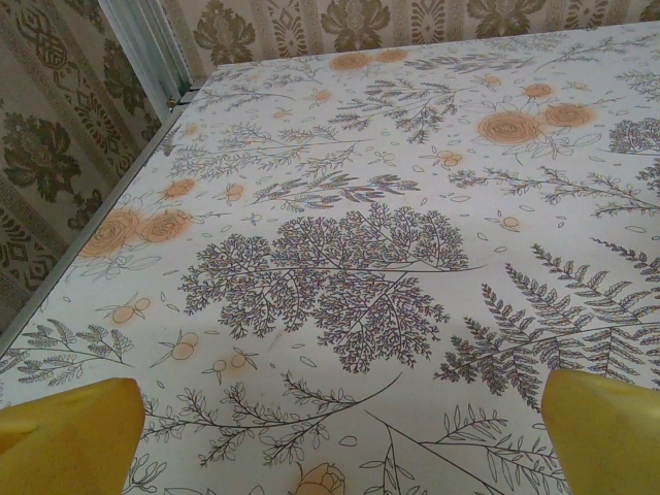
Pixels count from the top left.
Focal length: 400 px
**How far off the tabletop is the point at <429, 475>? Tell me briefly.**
Relative to the tabletop, the height of the point at <429, 475> is 0.0cm.

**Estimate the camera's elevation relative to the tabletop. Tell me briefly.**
The lens's height over the tabletop is 16.3cm.

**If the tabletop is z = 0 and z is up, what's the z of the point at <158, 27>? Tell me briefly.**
Measured up from the tabletop, the point at <158, 27> is at 4.3cm.

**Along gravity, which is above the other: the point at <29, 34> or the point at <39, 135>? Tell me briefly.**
Of the point at <29, 34> and the point at <39, 135>, the point at <29, 34> is higher.

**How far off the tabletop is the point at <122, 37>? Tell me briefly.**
The point at <122, 37> is 4.8cm above the tabletop.

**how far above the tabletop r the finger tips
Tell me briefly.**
To bring its tips level with the tabletop, the hand must descend 7.2cm.

